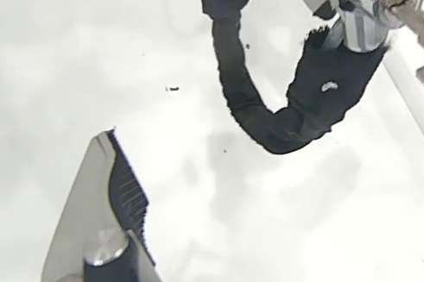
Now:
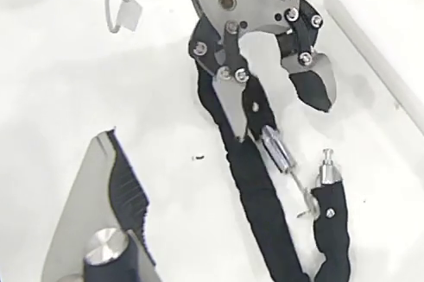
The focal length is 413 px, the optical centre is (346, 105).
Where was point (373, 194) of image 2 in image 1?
[346, 135]
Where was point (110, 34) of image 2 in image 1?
out of view
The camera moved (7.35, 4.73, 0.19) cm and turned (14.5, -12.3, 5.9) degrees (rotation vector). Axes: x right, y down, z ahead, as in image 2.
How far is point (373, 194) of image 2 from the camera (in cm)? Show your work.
Match in image 1: (346, 135)
Lens distortion: small
Corrected for the turn = (346, 135) rotated by (-14.5, 12.3, -5.9) degrees = (448, 242)
Disparity in x = 448 - 373 = 75 px
Pixels from centre = 448 - 346 = 102 px
Depth = (focal length · move right - pixels from centre · move ahead) / disparity = (413 · 7.35 - 102 · 0.19) / 75 = (3035.55 - 19.38) / 75 = 3016.17 / 75 = 40.2 cm
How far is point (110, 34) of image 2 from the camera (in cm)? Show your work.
Match in image 1: out of view, so can't triangulate
Estimated depth ≈ 46.4 cm
